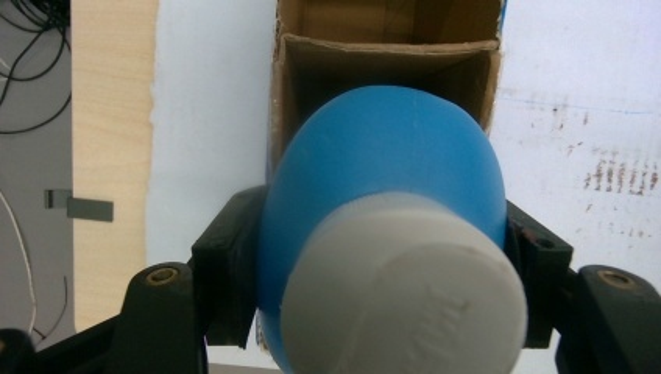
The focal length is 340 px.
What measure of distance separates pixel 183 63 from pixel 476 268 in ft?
1.078

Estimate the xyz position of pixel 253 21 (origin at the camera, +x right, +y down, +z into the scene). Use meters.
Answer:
(-0.070, -0.151, 0.305)

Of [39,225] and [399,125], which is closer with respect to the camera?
[399,125]

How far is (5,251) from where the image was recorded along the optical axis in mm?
1019

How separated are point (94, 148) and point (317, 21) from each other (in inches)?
9.75

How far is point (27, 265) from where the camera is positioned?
102.6 cm

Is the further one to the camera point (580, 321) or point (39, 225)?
point (39, 225)

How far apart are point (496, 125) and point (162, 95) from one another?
315mm

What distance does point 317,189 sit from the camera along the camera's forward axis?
0.243 ft

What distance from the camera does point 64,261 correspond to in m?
1.028

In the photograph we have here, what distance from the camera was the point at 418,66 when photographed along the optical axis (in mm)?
176

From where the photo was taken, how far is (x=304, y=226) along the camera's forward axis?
74mm

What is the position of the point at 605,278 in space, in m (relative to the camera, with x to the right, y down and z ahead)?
(0.053, 0.018, 0.065)

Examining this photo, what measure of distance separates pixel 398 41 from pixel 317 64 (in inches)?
5.47

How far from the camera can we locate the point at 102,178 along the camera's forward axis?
335 mm

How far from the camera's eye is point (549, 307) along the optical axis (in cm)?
7.3

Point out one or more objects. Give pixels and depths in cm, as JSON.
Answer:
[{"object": "white cap", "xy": [406, 287], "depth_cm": 5.2}, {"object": "blue bottle", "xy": [382, 156], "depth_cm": 7.3}]

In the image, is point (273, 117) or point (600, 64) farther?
point (600, 64)
